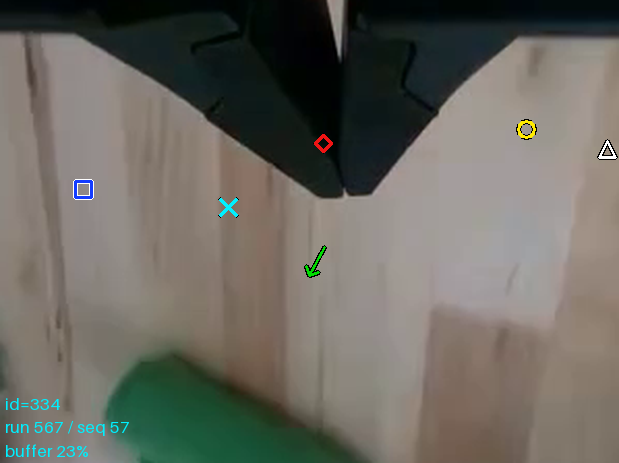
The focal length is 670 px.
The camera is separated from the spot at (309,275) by 0.261 metres.
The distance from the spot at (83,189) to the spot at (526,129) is 0.185 metres.
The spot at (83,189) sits 0.297 metres from the camera.
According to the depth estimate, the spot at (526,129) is 0.208 metres from the camera.
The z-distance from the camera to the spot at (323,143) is 0.086 metres.
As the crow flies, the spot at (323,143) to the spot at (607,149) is 0.145 metres.
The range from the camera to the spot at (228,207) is 0.268 metres.
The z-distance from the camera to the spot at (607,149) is 0.199 metres.
